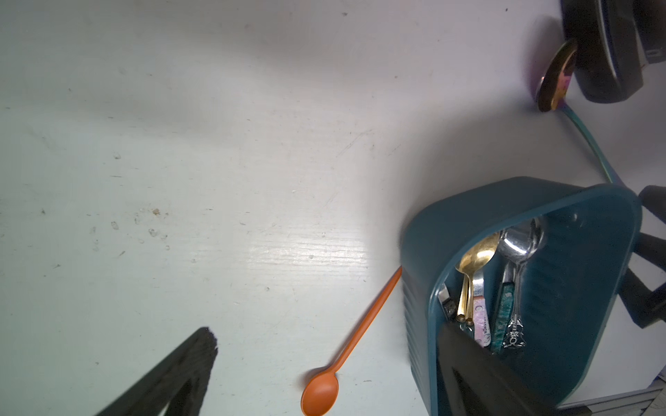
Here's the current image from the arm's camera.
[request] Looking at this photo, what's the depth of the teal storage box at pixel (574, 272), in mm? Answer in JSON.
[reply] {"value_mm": 226}
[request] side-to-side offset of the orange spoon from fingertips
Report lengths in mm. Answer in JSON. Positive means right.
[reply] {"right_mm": -11}
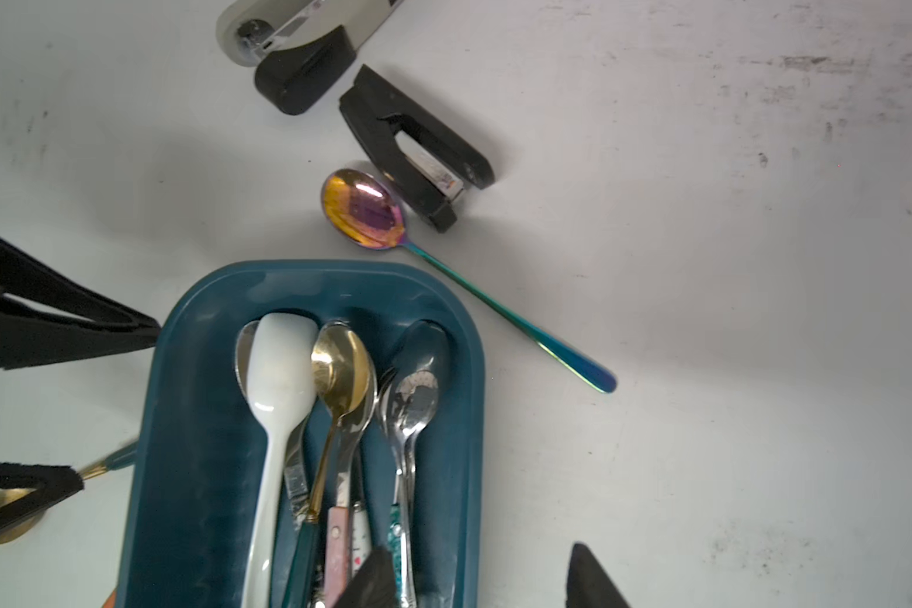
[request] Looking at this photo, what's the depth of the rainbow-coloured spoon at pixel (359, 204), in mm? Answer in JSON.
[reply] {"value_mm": 237}
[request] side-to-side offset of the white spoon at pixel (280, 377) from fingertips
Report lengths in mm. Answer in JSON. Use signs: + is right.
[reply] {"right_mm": -109}
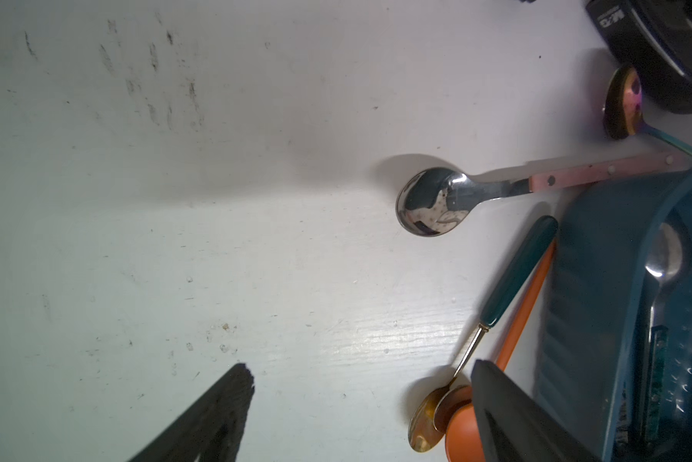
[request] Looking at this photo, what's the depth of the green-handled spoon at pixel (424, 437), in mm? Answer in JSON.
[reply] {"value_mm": 196}
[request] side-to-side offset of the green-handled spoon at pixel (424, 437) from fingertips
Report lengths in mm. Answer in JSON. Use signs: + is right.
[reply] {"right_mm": 44}
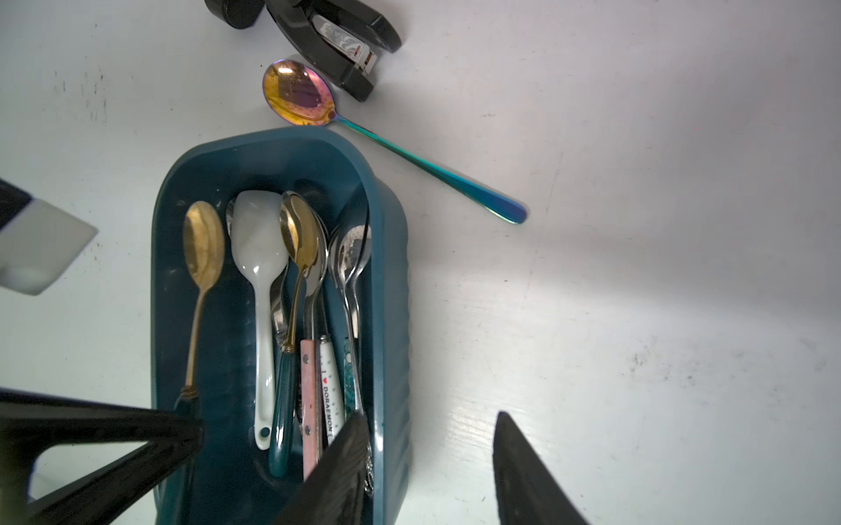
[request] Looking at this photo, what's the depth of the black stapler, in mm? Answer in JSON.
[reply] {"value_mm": 193}
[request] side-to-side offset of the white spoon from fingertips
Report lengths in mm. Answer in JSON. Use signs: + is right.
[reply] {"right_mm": -117}
